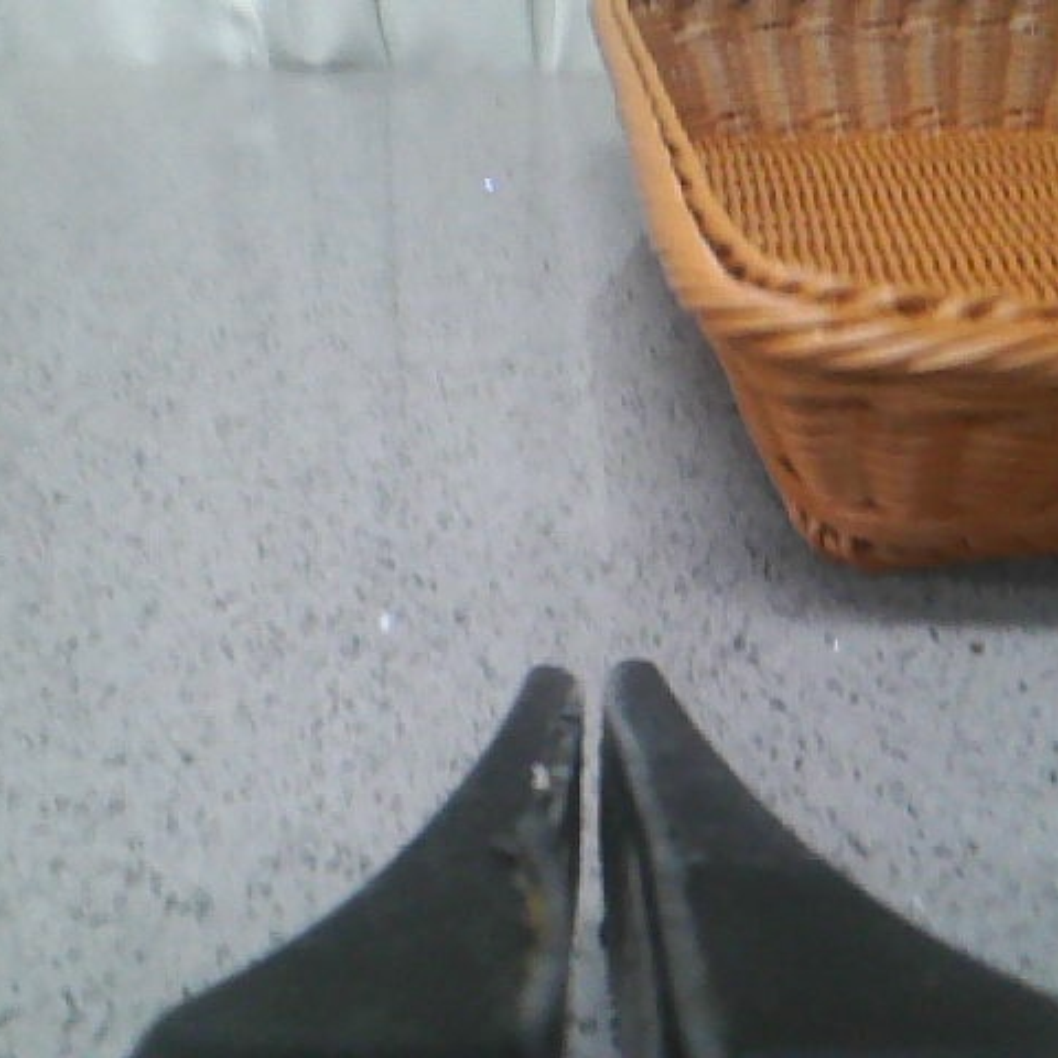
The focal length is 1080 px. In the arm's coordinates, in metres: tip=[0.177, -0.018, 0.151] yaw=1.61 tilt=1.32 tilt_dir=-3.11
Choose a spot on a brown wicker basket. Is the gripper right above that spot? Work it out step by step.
Brown wicker basket: at (975, 236)
Spot straight below the gripper: (566, 1027)
Gap right in the picture ~ 0.131 m
Gap up in the picture ~ 0.262 m
Picture right, in the arm's axes = (cos(yaw), sin(yaw)) = (cos(1.61), sin(1.61)) = (-0.039, 0.999)
Picture up, in the arm's axes = (-sin(yaw), cos(yaw)) = (-0.999, -0.039)
Move = gap right * picture right + gap up * picture up = 0.131 * (-0.039, 0.999) + 0.262 * (-0.999, -0.039) = (-0.267, 0.121) m
Target = tip + move = (0.177, -0.018) + (-0.267, 0.121) = (-0.090, 0.103) m
Length of the move = sqrt((-0.267)**2 + 0.121**2) = 0.293 m
Lined up (within 0.02 m)? 0.293 >= 0.02, so no
